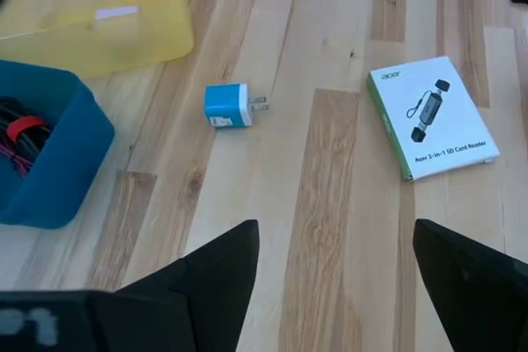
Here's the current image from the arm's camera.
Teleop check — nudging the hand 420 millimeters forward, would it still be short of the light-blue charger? no
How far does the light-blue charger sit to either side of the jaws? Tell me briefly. For the light-blue charger: 84 millimeters left.
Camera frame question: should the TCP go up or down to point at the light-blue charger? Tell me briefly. It has to go up to point at the light-blue charger.
